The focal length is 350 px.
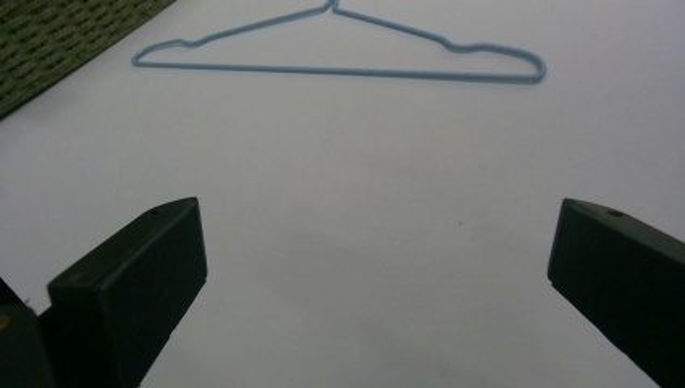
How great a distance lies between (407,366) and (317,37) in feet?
0.965

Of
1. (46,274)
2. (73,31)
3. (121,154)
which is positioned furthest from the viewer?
(73,31)

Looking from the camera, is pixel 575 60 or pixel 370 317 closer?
pixel 370 317

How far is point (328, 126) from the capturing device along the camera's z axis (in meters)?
0.263

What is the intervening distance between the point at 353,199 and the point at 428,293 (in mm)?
73

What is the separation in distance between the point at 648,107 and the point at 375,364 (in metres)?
0.229

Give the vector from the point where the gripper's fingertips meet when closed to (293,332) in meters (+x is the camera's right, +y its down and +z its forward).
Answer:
(-0.034, 0.064, 0.067)

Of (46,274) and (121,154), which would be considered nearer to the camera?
(46,274)

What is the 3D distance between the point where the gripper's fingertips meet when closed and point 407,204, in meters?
0.103

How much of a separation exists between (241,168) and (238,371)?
0.443 ft

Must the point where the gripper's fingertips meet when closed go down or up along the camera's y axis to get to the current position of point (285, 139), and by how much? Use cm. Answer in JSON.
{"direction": "up", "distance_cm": 4.7}

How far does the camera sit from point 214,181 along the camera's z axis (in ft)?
0.825

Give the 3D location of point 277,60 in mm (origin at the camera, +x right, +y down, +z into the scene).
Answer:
(-61, -124, 327)

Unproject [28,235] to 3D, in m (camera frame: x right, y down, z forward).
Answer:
(-0.228, 0.030, 0.253)

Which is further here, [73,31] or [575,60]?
[73,31]

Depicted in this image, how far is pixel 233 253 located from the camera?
0.701 ft

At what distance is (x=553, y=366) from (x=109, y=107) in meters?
0.394

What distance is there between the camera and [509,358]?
0.510 ft

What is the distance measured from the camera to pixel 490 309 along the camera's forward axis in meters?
0.168

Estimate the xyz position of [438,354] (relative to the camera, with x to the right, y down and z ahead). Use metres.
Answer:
(0.045, 0.074, 0.161)

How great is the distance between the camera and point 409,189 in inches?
8.53

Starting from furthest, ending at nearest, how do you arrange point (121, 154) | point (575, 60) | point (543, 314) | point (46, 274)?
point (121, 154)
point (575, 60)
point (46, 274)
point (543, 314)

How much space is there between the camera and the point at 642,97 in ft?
0.738

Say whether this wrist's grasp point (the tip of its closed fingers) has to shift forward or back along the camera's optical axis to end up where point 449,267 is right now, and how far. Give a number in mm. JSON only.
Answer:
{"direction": "forward", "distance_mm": 71}

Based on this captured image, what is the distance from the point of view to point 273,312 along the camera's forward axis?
0.187m

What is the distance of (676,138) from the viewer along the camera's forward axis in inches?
8.02

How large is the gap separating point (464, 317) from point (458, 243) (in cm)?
4.0
